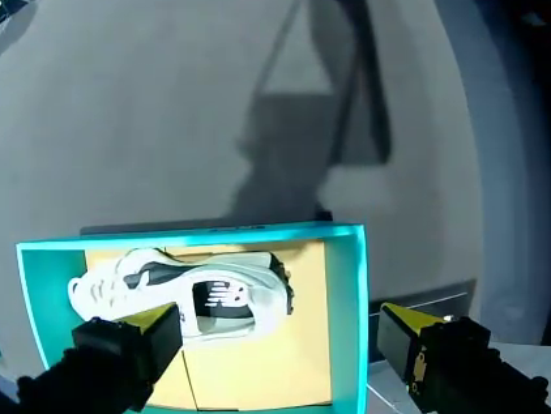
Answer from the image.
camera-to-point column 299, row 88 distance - 36 cm
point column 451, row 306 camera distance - 36 cm
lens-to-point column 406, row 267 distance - 36 cm
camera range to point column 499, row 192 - 37 cm
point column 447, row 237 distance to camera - 36 cm
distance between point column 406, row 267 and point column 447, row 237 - 8 cm
